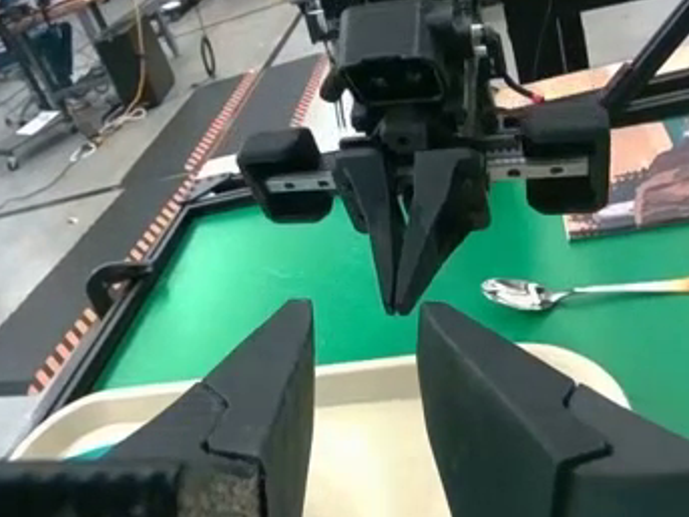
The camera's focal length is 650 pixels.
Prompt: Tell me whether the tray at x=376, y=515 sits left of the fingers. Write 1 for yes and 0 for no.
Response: 0

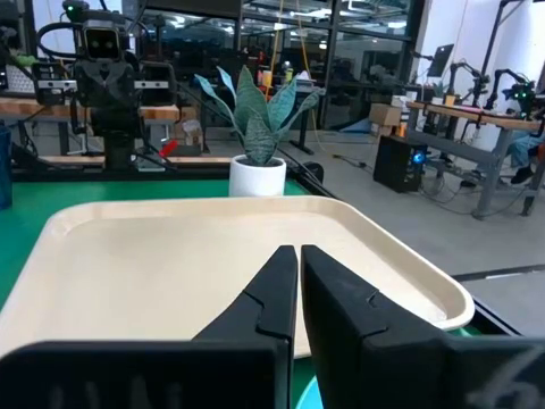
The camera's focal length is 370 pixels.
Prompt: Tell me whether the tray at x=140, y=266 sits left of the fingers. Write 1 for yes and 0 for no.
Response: 1

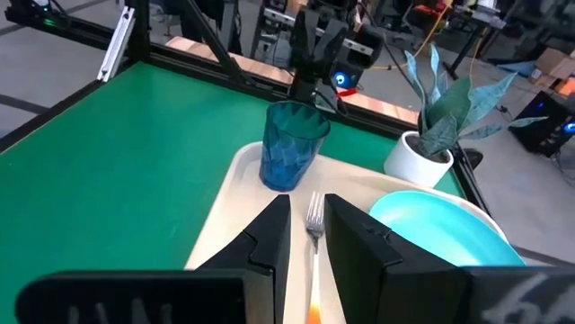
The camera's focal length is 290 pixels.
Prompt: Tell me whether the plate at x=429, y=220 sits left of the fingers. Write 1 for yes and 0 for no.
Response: 0

